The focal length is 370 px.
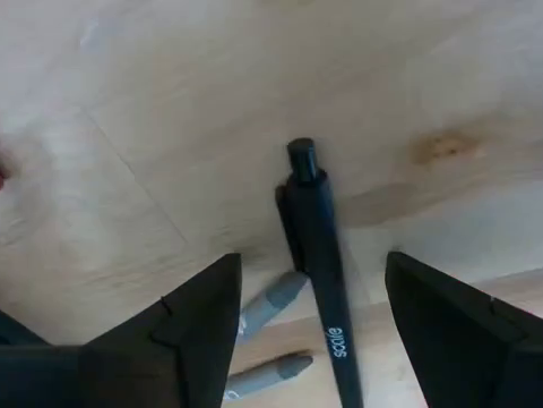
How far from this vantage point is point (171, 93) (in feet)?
0.26

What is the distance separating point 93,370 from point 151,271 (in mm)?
84

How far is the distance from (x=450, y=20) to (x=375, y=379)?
148 millimetres

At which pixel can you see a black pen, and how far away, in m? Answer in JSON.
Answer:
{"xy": [321, 272], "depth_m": 0.106}

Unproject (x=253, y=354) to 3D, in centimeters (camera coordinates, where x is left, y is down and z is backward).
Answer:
(0.7, 6.0, -14.6)

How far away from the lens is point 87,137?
88 millimetres

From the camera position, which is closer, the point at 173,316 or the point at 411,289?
the point at 173,316

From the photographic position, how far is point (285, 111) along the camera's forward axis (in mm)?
82

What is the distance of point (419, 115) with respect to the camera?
0.08 metres

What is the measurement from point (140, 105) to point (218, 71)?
0.02 m

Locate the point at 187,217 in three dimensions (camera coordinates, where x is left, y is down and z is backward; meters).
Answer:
(0.024, 0.004, -0.103)

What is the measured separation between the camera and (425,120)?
0.08 m

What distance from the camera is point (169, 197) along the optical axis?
9.9cm

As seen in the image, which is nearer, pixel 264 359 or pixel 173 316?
pixel 173 316

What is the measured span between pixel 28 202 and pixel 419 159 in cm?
10.4

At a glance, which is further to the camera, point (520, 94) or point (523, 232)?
point (523, 232)

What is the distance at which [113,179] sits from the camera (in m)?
0.10

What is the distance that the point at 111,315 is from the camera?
0.14 metres
